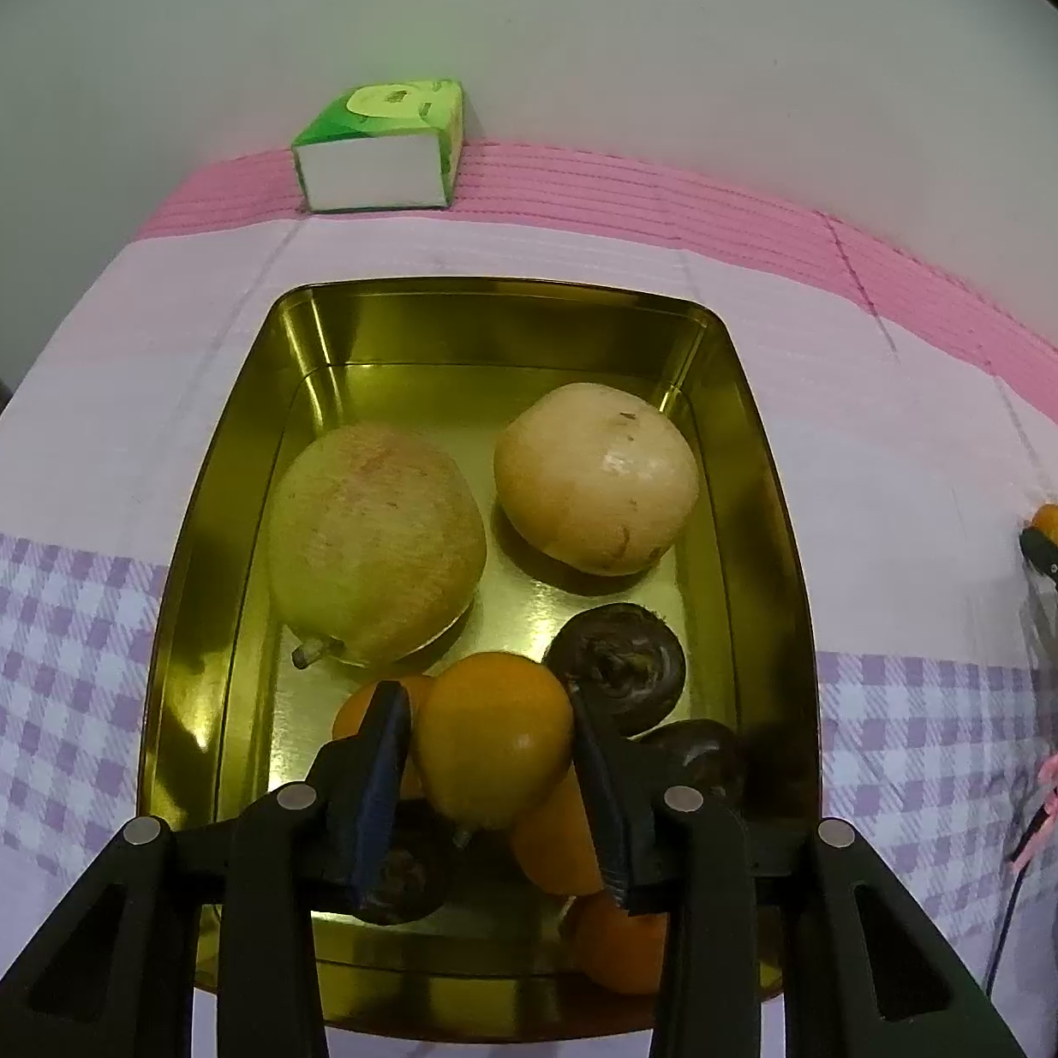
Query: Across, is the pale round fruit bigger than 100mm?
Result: no
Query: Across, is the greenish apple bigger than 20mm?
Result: yes
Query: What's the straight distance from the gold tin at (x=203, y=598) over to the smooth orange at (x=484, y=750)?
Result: 99mm
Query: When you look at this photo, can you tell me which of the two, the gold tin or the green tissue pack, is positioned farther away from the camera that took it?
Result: the green tissue pack
